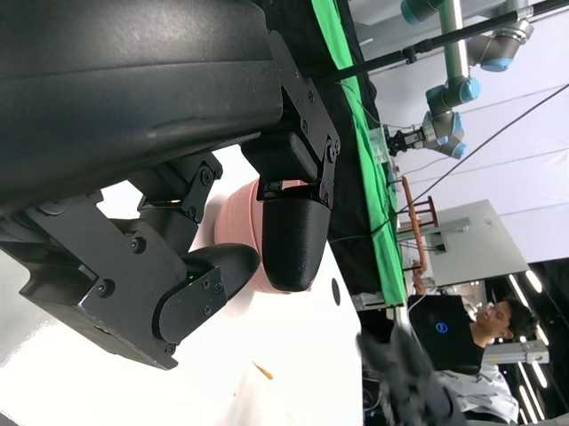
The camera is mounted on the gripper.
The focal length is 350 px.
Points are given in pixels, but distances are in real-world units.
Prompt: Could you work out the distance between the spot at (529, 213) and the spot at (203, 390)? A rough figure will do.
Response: Measured point to point, the spot at (529, 213) and the spot at (203, 390) are 294 cm apart.

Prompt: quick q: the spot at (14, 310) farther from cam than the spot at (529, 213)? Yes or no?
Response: No

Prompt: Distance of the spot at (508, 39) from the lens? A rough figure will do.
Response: Relative to the camera, the spot at (508, 39) sits at a depth of 164 cm.

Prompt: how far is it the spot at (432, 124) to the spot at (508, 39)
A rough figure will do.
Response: Measured point to point, the spot at (432, 124) and the spot at (508, 39) are 69 cm apart.

